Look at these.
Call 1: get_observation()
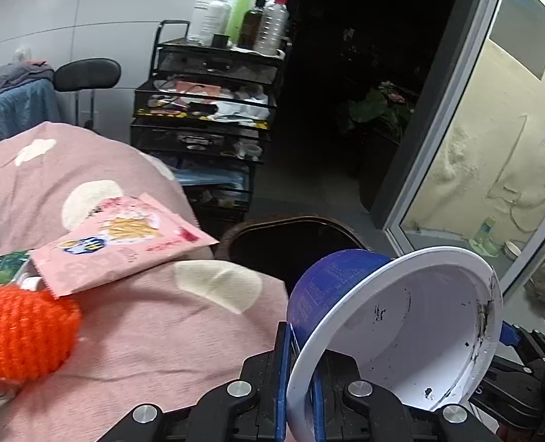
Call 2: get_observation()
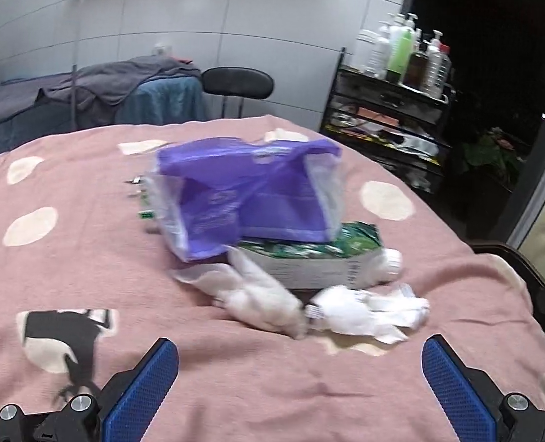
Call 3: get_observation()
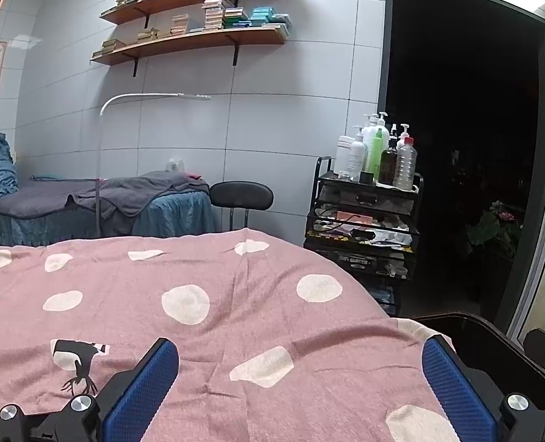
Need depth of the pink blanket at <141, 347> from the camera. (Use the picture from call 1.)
The pink blanket at <141, 347> sits about 15.8 cm away.

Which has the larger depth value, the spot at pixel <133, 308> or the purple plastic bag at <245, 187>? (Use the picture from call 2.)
The purple plastic bag at <245, 187> is the more distant one.

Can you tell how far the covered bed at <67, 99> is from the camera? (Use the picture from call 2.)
69.6 cm, roughly.

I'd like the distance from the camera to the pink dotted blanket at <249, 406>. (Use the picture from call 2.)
The camera is 12.6 cm from the pink dotted blanket at <249, 406>.

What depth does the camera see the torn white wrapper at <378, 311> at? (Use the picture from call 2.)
Estimated at 19.4 cm.

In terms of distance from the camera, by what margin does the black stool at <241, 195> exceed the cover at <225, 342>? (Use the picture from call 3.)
Approximately 110.2 cm.

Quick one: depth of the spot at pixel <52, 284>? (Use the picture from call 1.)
Somewhere near 14.5 cm.

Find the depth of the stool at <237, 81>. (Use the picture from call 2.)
119.6 cm from the camera.

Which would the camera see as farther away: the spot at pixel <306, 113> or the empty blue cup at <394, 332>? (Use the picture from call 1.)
The spot at pixel <306, 113>.

